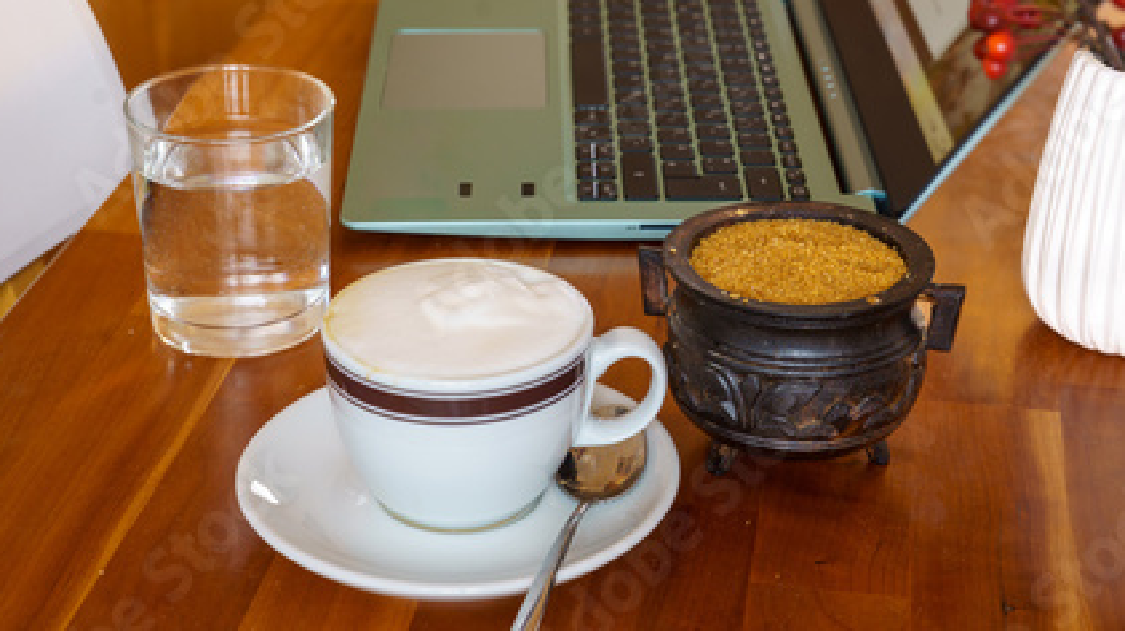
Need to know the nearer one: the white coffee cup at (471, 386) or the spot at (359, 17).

The white coffee cup at (471, 386) is in front.

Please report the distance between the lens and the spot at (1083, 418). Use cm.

Maybe 92.3 cm.

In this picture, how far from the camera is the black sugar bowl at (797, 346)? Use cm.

Close to 82.7 cm.

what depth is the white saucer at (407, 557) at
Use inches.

The camera is 31.6 in from the white saucer at (407, 557).

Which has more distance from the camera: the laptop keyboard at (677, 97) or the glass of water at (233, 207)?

The farther one is the laptop keyboard.

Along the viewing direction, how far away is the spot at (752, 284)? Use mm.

Somewhere near 846 mm.

